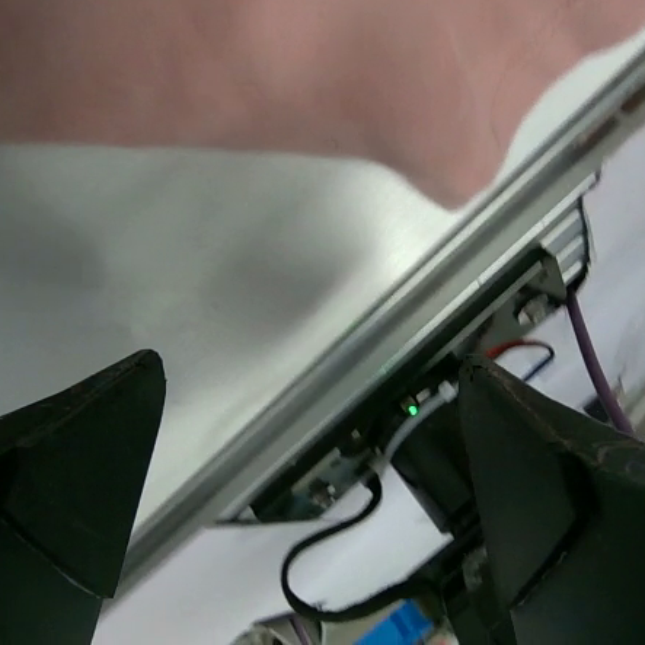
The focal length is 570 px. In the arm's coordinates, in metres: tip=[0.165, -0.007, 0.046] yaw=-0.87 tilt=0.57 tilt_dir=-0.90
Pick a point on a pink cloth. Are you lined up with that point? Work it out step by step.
Pink cloth: at (406, 58)
Going straight down, the gripper lands at: (244, 275)
Error right in the image ≈ 0.048 m
Error up in the image ≈ 0.057 m
Image right, in the arm's axes = (cos(yaw), sin(yaw)) = (cos(-0.87), sin(-0.87)) = (0.645, -0.764)
Image up, in the arm's axes = (-sin(yaw), cos(yaw)) = (0.764, 0.645)
Move = error right × image right + error up × image up = 0.048 × (0.645, -0.764) + 0.057 × (0.764, 0.645) = (0.075, 0.000) m
New position = tip + move = (0.165, -0.007) + (0.075, 0.000) = (0.240, -0.007) m
Distance to move = √(0.075² + 0.000²) = 0.075 m
Lined up (within 0.02 m)? 0.075 ≥ 0.02, so no
